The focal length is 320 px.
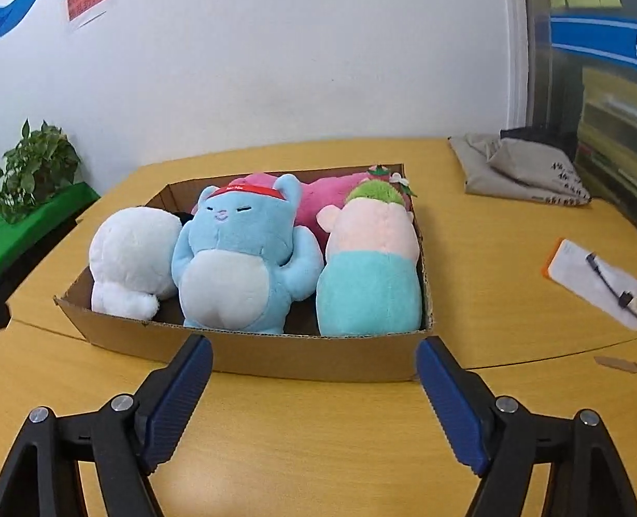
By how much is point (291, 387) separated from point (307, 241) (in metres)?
0.158

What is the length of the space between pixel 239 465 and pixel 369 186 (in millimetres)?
306

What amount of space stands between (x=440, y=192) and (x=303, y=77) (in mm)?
544

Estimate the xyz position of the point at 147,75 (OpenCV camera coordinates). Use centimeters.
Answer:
(-56.9, -60.7, 82.7)

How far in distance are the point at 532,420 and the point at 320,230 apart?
0.333 meters

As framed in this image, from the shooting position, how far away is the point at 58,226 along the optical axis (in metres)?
0.977

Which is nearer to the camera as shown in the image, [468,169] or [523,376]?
[523,376]

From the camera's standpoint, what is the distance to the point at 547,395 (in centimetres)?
24.4

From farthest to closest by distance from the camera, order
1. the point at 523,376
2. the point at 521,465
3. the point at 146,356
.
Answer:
1. the point at 146,356
2. the point at 523,376
3. the point at 521,465

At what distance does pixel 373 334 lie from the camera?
24.4 centimetres

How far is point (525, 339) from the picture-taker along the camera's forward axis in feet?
0.996

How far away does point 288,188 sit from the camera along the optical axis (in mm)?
362

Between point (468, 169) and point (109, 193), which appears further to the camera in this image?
point (109, 193)

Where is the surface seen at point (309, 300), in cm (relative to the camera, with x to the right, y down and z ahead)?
(-1.1, 5.1, 38.6)

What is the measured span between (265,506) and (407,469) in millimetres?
125

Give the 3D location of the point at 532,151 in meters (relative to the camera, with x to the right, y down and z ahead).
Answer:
(0.509, -0.249, 0.601)

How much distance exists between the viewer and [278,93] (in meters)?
0.862

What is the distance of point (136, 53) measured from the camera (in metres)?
0.774

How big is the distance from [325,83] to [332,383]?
825mm

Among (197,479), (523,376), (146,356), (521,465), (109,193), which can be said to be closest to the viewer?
(521,465)

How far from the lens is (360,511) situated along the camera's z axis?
19.8cm

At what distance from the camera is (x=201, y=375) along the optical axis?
0.103 m

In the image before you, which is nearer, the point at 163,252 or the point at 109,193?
the point at 163,252
